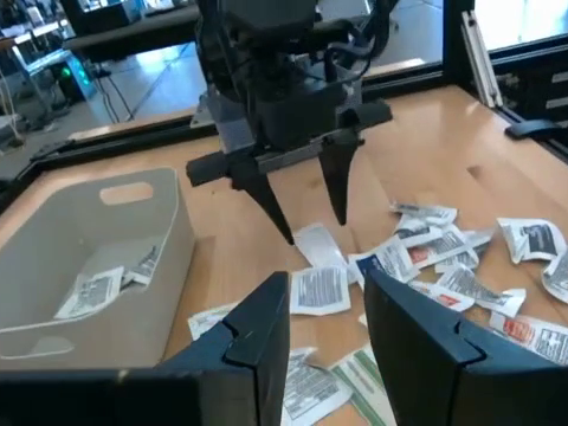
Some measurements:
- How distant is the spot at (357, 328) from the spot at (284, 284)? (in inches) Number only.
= 7.8
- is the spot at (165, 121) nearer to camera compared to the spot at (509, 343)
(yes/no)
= no
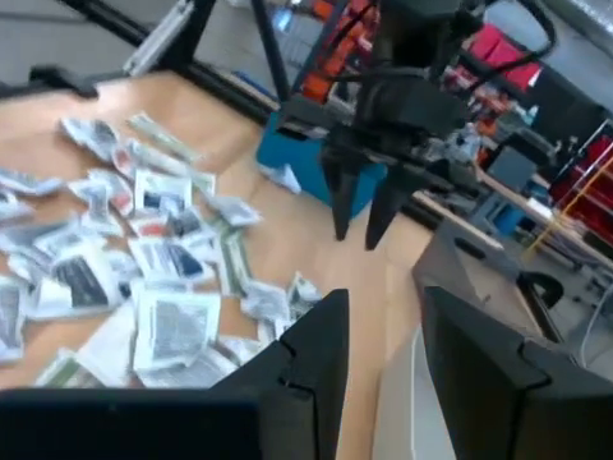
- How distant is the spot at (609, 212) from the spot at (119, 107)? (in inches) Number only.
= 173.6
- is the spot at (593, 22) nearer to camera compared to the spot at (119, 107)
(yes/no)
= no
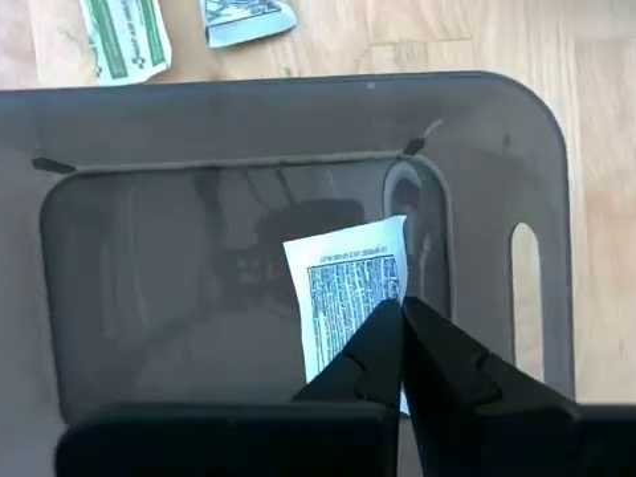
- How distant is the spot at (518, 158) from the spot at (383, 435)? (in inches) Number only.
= 7.1
